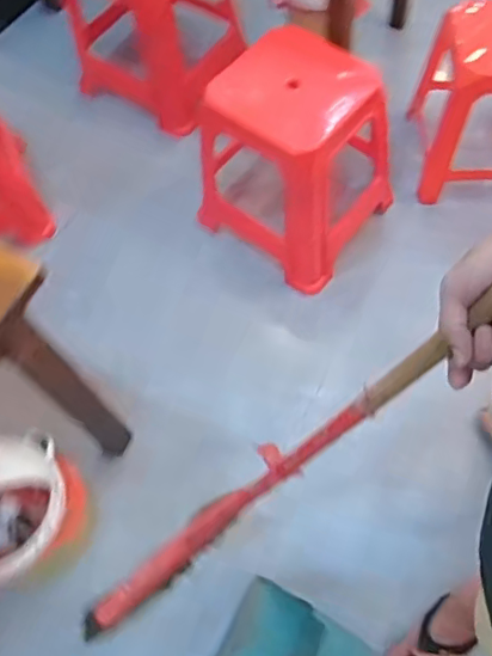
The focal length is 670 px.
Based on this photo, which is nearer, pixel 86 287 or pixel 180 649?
pixel 180 649

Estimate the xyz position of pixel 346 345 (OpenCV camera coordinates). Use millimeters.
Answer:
(242, 39, 1615)

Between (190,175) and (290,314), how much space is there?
43.0 cm

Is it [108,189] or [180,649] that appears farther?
[108,189]

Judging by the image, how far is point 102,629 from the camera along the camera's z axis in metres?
1.137

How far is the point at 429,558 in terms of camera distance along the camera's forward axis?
54.53 inches

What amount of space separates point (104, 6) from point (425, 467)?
4.351 ft

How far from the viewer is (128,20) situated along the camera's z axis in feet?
5.460

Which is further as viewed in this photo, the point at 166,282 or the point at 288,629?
the point at 166,282

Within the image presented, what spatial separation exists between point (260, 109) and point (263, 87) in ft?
0.164

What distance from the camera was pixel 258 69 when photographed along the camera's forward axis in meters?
1.323

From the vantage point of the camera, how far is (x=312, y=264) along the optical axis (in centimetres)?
163.4

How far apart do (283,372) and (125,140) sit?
2.480 ft

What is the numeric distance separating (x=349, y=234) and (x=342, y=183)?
0.136 m

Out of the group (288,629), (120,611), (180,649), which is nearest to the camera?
(120,611)

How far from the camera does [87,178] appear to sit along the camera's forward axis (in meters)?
1.745

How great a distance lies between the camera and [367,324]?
5.368ft

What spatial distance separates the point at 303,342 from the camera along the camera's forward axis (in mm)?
1605

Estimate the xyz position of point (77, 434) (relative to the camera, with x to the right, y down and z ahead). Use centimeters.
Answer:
(-34.0, 20.9, 148.9)

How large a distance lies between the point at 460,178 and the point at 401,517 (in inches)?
31.00

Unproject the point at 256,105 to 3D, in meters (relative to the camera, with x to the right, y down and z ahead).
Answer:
(0.019, -0.445, 1.309)

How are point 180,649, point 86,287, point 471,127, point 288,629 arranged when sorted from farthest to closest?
point 471,127 > point 86,287 > point 180,649 > point 288,629

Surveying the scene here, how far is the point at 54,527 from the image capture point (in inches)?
46.63
